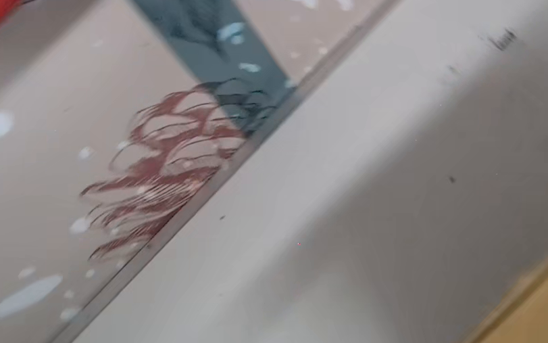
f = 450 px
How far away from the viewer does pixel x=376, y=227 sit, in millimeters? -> 441 mm
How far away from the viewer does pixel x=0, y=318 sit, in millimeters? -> 516 mm
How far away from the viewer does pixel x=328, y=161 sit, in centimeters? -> 49.2 cm
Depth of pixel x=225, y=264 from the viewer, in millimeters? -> 494 mm
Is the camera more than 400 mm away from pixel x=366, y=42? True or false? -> true
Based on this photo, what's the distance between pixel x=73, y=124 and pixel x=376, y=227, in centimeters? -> 30.6 cm
